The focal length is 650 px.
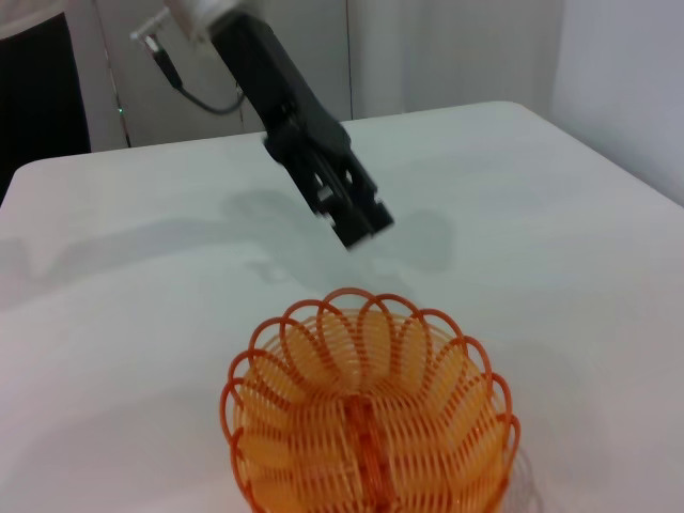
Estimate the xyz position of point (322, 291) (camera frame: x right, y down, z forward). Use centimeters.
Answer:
(-2.1, 2.5, 50.2)

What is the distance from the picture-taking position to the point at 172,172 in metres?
0.690

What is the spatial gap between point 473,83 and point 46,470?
2.965 ft

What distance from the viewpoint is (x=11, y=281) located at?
0.521 metres

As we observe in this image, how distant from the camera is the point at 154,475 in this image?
357 millimetres

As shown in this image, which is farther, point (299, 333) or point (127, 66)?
point (127, 66)

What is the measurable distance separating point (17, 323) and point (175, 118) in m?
1.471

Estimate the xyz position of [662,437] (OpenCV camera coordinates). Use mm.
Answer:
(179, 103, 375)

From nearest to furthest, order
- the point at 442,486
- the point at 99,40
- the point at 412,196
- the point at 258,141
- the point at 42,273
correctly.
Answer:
the point at 442,486 → the point at 42,273 → the point at 412,196 → the point at 258,141 → the point at 99,40

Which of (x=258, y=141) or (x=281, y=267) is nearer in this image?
(x=281, y=267)

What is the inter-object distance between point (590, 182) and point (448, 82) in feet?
1.922

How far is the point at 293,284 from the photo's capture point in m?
0.510

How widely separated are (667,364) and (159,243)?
407 mm

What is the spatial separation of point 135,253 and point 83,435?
203 millimetres

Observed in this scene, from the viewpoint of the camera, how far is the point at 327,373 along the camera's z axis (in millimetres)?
389

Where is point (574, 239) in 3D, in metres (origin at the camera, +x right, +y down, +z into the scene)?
(0.195, -0.016, 0.563)

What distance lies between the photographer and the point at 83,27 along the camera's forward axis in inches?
65.59

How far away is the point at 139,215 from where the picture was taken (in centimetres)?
61.0

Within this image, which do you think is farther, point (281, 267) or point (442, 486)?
point (281, 267)

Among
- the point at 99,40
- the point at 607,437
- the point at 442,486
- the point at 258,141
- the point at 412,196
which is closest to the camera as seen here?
the point at 442,486

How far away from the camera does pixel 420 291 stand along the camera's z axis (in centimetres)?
50.0

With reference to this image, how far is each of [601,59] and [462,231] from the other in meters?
0.314

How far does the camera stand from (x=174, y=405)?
40.2 centimetres
